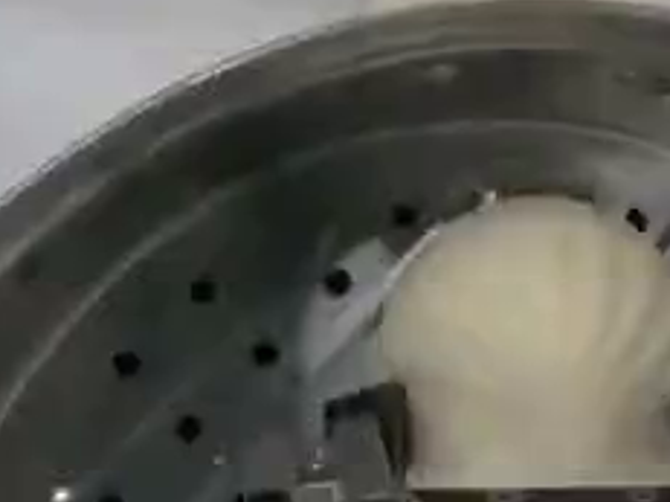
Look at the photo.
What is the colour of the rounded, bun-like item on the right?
The rounded, bun-like item is a creamy white.
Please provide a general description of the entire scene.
The photo looks down into a grey metal container whose base is dotted with dark holes. A smooth, pale, rounded item resembling a steamed bun rests inside on the right, with a dark, angular object beside its lower left edge. A plain, light-coloured surface is visible beyond the rim at the upper left.
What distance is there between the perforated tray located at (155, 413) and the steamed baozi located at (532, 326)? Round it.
4 inches
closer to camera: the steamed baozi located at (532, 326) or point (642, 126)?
the steamed baozi located at (532, 326)
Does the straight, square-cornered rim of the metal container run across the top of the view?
The rim of the metal container is not straight or square-cornered; it is curved.
